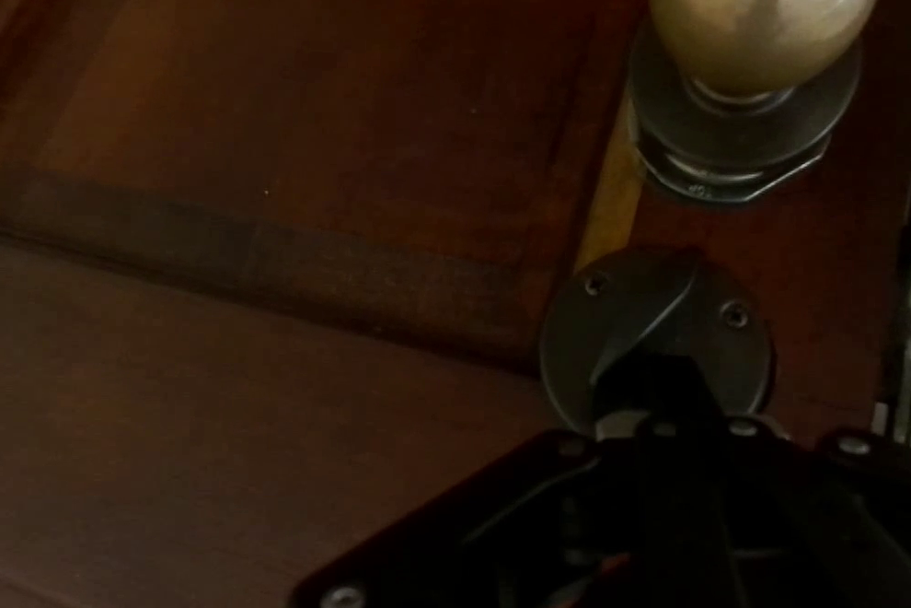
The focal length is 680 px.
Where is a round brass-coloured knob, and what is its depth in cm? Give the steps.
Location: (753, 33)
Endpoints: (661, 38), (855, 38)
Size in the image = 855 - 661 = 194 px
True size: about 4.4 cm
Depth = focal length * true size / size in the image = 680 * 4.4 / 194 = 15.4 cm
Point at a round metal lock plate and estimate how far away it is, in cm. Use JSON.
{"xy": [712, 331], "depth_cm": 17.9}
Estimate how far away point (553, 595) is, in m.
0.12
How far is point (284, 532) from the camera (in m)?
0.19
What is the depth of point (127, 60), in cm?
28.4
